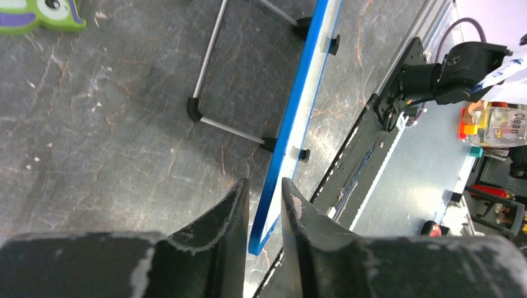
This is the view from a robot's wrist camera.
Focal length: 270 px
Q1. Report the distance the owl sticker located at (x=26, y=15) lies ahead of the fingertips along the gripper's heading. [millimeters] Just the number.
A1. 104

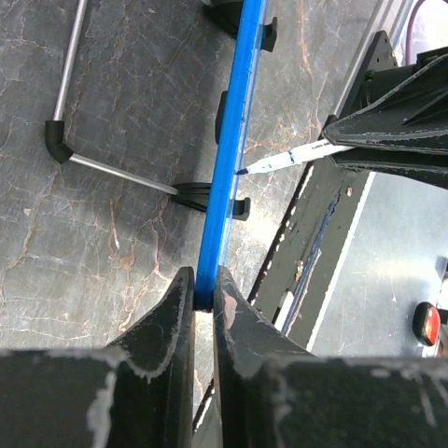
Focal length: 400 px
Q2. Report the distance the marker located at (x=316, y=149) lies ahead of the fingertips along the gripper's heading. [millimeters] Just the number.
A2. 100

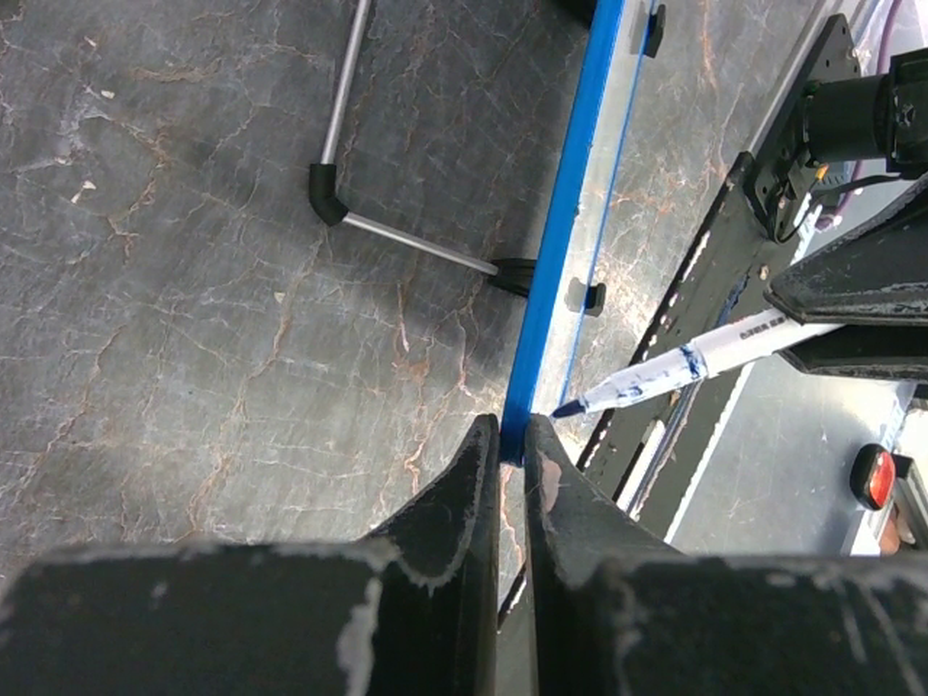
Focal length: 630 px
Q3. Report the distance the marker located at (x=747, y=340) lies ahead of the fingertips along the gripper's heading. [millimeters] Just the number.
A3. 9

